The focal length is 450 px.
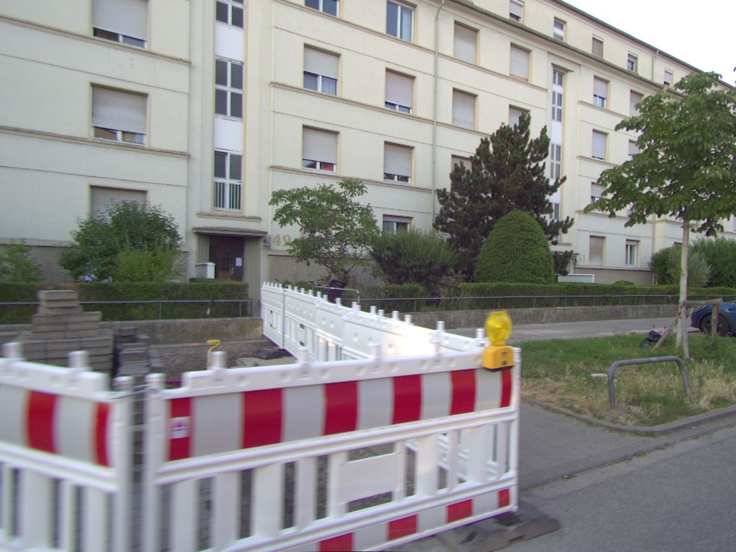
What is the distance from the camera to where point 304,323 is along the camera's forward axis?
252 inches

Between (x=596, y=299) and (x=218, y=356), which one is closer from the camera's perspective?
(x=218, y=356)

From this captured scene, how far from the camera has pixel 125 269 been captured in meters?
9.22

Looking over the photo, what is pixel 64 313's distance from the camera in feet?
15.7

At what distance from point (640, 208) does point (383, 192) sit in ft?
39.4

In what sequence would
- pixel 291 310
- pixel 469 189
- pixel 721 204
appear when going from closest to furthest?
pixel 291 310
pixel 721 204
pixel 469 189

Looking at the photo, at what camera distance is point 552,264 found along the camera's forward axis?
18210 mm

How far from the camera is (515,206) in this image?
17.7 m

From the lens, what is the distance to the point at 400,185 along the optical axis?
1980 cm

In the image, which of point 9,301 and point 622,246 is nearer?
point 9,301

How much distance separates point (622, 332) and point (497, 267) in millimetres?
4881

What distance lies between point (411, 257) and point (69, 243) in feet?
31.9

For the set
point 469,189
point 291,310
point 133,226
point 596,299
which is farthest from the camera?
point 469,189

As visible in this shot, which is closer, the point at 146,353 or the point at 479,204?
the point at 146,353

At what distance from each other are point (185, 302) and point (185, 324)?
0.48 metres

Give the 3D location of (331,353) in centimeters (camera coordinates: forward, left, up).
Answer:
(511, 41, -84)

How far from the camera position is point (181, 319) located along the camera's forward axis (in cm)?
869

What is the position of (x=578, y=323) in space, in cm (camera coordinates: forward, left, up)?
(1388, -641, -139)

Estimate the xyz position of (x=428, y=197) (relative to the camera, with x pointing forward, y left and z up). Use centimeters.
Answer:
(2069, -277, 343)

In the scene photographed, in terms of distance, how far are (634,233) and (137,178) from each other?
28.9 meters

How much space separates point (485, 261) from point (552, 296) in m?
2.64

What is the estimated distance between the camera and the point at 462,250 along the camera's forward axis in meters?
18.6

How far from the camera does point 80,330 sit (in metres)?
4.80
